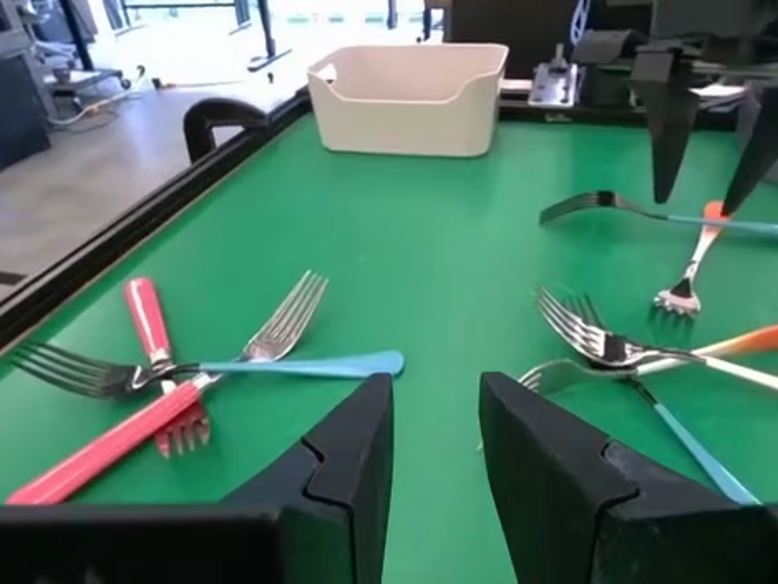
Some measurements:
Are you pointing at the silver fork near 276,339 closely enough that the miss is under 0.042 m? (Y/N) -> N.
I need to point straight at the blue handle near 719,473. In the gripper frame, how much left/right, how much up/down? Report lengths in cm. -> The in-plane displacement from the gripper axis to the blue handle near 719,473 amounts to 13.5 cm to the right and 9.4 cm down.
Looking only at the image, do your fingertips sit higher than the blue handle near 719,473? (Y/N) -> Y.
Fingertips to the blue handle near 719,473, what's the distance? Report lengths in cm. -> 19.2 cm, roughly.
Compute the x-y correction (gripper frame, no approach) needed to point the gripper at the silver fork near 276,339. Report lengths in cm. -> To center the silver fork near 276,339 on the tool axis, the gripper moves 7.6 cm to the left and 7.2 cm down.
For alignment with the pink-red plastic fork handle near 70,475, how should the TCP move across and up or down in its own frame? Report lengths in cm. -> It's 15.3 cm to the left and 9.9 cm down.
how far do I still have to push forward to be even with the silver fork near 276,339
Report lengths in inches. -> That'd be 7.6 in.
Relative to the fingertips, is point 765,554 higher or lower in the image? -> In the image, point 765,554 appears lower than the fingertips.
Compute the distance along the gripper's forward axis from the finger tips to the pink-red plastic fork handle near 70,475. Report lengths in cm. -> 10.2 cm in the pointing direction.
